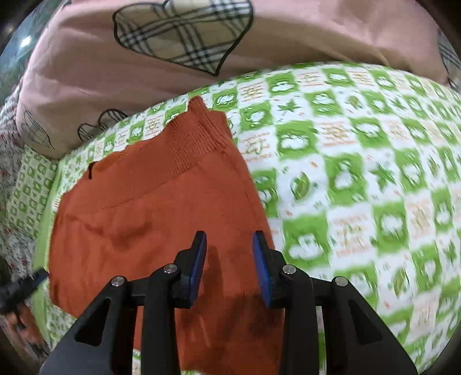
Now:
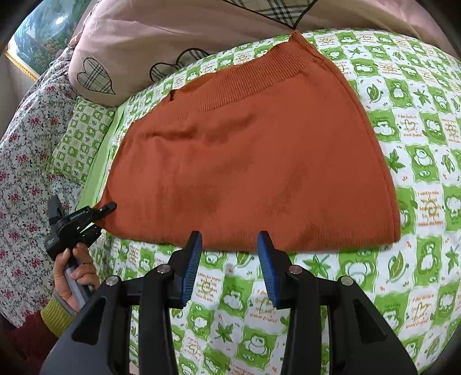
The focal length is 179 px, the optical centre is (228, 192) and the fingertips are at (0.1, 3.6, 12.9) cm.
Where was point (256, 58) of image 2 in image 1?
[158, 134]
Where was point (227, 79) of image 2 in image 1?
[128, 166]
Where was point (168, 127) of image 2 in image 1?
[84, 217]
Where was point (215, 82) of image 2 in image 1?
[119, 166]
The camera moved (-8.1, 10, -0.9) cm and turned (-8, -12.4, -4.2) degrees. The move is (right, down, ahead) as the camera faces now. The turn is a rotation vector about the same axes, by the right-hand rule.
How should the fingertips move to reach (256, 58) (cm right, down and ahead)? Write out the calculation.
Match in image 1: (158, 134)
Lens distortion: too large to triangulate
Depth by eye ≈ 21.0 cm
Right of the camera ≈ 4.2 cm
Down from the camera ≈ -20.0 cm
Offset = (right, down, depth) - fingertips = (4.2, -20.0, 21.0) - (0.1, 3.6, 12.9) = (4.1, -23.6, 8.1) cm
If I closed now, would that point be between the fingertips? no
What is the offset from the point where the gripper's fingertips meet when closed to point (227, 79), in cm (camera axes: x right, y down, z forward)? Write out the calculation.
Match in image 1: (128, 166)
Lens distortion: too large to triangulate
Depth by eye ≈ 23.9 cm
Right of the camera ≈ -0.2 cm
Down from the camera ≈ -17.6 cm
Offset = (right, down, depth) - fingertips = (-0.2, -17.6, 23.9) - (0.1, 3.6, 12.9) = (-0.3, -21.2, 11.0) cm
If I closed now, would that point be between the fingertips? no
